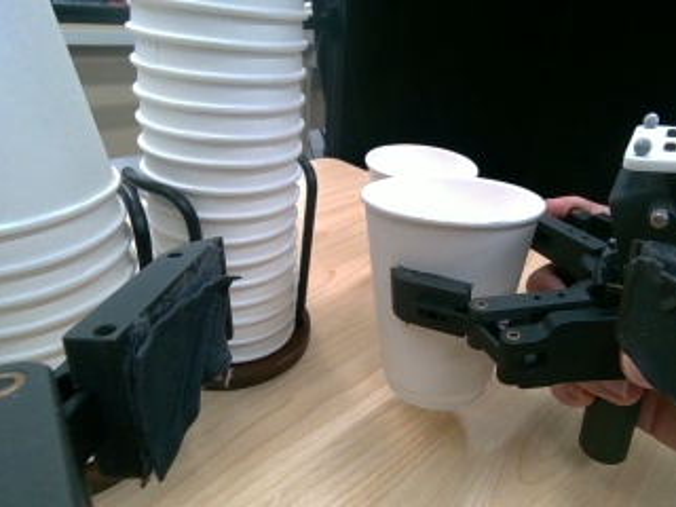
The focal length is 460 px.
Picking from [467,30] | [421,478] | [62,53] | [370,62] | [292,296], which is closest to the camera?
[62,53]

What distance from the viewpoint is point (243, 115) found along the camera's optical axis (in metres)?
0.223

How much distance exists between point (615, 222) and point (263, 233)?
174mm

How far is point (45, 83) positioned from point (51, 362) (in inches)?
4.32

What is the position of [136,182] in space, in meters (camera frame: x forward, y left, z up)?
(0.244, 0.103, 0.036)

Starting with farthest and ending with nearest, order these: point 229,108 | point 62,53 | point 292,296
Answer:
point 292,296, point 229,108, point 62,53

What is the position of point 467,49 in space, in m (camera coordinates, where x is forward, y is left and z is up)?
(1.202, -0.349, 0.548)

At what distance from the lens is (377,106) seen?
1501 mm

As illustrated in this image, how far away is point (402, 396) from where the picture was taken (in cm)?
24.3

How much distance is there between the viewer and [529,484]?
0.237 m

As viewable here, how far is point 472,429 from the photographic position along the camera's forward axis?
0.268 metres

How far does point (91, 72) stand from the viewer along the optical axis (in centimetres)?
145.7

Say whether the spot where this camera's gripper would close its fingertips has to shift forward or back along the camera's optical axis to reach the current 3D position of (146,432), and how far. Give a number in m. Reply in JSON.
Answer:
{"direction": "back", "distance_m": 0.042}

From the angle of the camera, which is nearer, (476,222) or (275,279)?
(476,222)

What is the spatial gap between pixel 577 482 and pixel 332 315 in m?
0.197

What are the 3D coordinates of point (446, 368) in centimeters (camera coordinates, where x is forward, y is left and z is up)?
(22.3, -5.4, -5.7)

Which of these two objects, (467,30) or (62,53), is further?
(467,30)

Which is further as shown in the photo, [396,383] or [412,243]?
[396,383]

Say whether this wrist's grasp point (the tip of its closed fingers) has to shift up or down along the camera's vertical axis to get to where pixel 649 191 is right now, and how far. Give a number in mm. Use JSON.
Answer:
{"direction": "up", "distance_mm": 29}

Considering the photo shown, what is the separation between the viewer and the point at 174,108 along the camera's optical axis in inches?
8.70

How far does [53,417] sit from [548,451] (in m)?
0.268

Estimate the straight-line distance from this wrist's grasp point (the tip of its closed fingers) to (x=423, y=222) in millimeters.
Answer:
82

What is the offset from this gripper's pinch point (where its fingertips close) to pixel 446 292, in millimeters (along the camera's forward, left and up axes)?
(77, -26, -9)

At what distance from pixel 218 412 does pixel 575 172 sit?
3.513 ft

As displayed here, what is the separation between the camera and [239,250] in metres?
0.256

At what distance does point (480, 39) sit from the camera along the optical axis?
3.823 ft

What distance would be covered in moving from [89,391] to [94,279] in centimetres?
14.6
